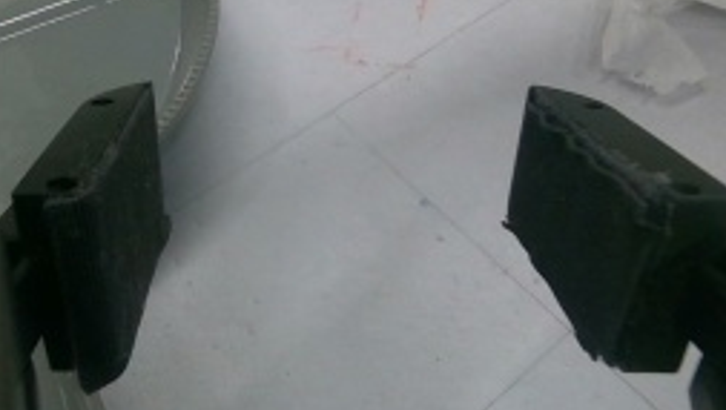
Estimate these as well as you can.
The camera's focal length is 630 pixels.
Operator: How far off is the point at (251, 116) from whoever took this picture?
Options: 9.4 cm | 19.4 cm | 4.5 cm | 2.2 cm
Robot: 19.4 cm
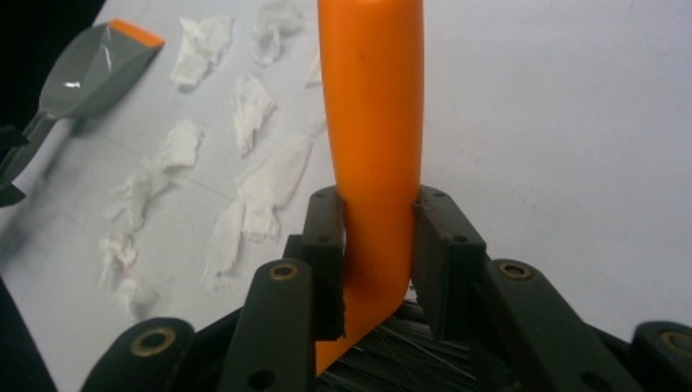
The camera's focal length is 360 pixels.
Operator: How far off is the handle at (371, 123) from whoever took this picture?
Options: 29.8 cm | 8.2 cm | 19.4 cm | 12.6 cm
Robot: 8.2 cm
